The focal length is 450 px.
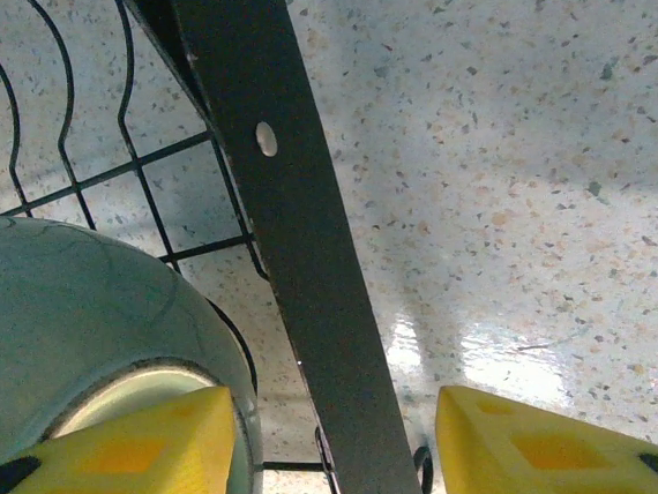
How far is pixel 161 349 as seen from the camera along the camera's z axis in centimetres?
10.1

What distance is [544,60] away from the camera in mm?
123

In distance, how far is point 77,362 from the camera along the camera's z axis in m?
0.09

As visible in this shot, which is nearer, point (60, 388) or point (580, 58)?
point (60, 388)

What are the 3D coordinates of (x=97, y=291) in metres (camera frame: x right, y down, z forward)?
(-0.052, 0.010, 0.102)

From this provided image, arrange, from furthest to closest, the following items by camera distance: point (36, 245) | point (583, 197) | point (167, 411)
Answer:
point (583, 197) → point (36, 245) → point (167, 411)

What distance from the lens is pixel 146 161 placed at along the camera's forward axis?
0.19m

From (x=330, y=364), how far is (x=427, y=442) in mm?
92

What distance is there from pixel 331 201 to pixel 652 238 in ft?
0.30

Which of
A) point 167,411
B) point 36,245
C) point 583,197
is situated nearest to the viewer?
point 167,411

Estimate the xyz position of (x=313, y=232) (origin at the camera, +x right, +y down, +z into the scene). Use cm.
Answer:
(-0.4, -0.3, 10.9)

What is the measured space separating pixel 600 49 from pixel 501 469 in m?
0.11

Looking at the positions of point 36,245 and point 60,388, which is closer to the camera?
point 60,388

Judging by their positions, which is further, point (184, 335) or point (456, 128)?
point (456, 128)

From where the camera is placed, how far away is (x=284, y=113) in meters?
0.10

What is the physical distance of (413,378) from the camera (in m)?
0.17

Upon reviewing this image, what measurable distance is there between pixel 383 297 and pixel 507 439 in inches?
3.86

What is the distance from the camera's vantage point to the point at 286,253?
98 millimetres

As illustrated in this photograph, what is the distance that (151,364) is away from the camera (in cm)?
9.7

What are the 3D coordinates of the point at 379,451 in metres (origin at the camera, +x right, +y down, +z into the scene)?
(0.014, 0.056, 0.124)

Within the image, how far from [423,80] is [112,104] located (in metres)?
0.13

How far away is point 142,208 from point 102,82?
0.06 metres

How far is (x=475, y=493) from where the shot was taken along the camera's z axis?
2.81 inches
